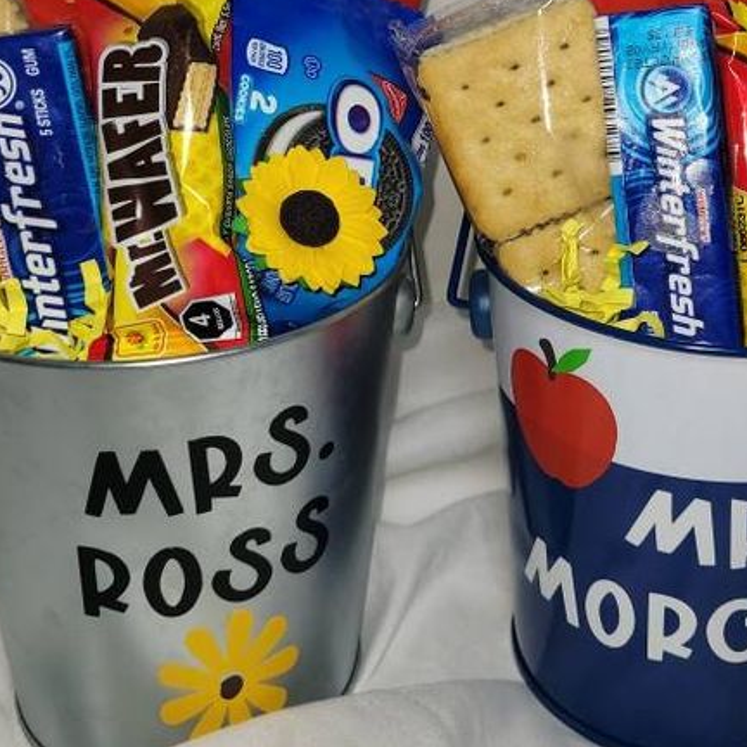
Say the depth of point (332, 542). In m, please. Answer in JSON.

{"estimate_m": 0.541}

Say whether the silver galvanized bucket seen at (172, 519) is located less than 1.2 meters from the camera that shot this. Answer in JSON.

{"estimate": true}

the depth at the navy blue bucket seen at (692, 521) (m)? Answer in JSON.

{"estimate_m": 0.519}

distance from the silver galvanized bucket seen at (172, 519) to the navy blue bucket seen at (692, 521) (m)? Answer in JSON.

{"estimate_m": 0.117}

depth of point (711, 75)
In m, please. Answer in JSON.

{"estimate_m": 0.514}

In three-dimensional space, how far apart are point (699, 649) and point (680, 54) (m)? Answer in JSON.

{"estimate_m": 0.140}

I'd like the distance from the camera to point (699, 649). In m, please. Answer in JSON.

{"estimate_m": 0.534}

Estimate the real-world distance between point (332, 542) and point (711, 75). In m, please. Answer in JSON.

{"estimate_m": 0.143}

